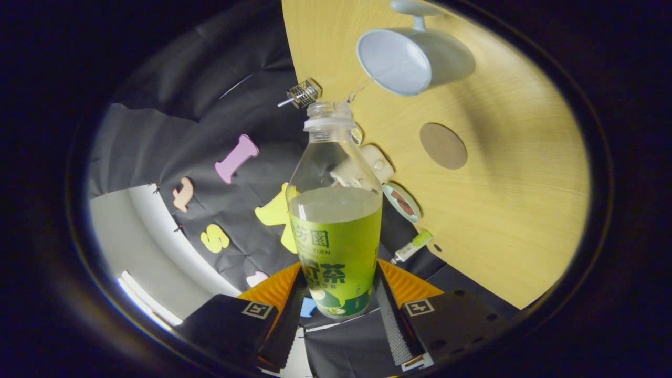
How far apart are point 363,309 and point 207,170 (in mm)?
1097

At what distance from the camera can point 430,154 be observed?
354 mm

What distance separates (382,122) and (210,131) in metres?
0.982

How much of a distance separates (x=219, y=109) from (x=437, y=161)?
1142 mm

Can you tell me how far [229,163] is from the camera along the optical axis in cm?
78.3

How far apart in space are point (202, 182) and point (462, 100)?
1215 millimetres

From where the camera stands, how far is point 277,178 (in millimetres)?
805

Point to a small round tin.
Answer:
[402,202]

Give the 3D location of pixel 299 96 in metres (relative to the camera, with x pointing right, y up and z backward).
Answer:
(-0.141, 0.375, -0.474)

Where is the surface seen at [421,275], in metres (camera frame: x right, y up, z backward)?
(0.483, -0.575, -0.810)

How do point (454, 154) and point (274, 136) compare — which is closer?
point (454, 154)

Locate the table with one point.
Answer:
(504, 220)

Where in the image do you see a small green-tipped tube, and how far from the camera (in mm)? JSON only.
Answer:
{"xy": [413, 246], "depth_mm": 583}

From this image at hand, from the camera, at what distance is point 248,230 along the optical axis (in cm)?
85.0

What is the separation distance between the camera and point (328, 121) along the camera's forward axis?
0.092 metres

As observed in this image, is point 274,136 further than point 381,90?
Yes

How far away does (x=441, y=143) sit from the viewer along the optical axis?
28.0 centimetres

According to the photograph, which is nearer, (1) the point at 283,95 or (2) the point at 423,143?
(2) the point at 423,143

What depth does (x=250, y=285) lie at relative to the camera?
89.9cm

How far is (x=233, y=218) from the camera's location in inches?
32.90
